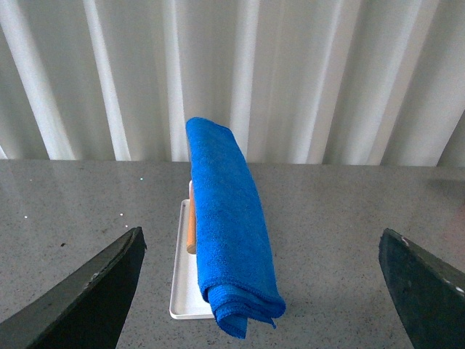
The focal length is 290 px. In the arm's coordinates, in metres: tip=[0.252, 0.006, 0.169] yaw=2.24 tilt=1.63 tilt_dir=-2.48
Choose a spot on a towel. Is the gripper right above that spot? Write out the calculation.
Towel: at (229, 233)
Where the gripper would land: below the picture
Gap right in the picture ≈ -0.007 m
Gap up in the picture ≈ 0.165 m
Picture right, in the arm's axes = (cos(yaw), sin(yaw)) = (cos(2.24), sin(2.24)) = (-0.620, 0.784)
Picture up, in the arm's axes = (-sin(yaw), cos(yaw)) = (-0.784, -0.620)
Move = gap right × picture right + gap up × picture up = -0.007 × (-0.620, 0.784) + 0.165 × (-0.784, -0.620) = (-0.125, -0.108) m
Target = tip + move = (0.252, 0.006) + (-0.125, -0.108) = (0.127, -0.102) m
Distance to move = √((-0.125)² + (-0.108)²) = 0.165 m
Lined up (within 0.02 m)? 0.165 ≥ 0.02, so no
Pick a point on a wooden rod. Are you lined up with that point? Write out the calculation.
Wooden rod: at (190, 233)
Where the gripper would land: below the picture
Gap right in the picture ≈ -0.050 m
Gap up in the picture ≈ 0.181 m
Picture right, in the arm's axes = (cos(yaw), sin(yaw)) = (cos(2.24), sin(2.24)) = (-0.620, 0.784)
Picture up, in the arm's axes = (-sin(yaw), cos(yaw)) = (-0.784, -0.620)
Move = gap right × picture right + gap up × picture up = -0.050 × (-0.620, 0.784) + 0.181 × (-0.784, -0.620) = (-0.111, -0.151) m
Target = tip + move = (0.252, 0.006) + (-0.111, -0.151) = (0.141, -0.145) m
Distance to move = √((-0.111)² + (-0.151)²) = 0.187 m
Lined up (within 0.02 m)? 0.187 ≥ 0.02, so no
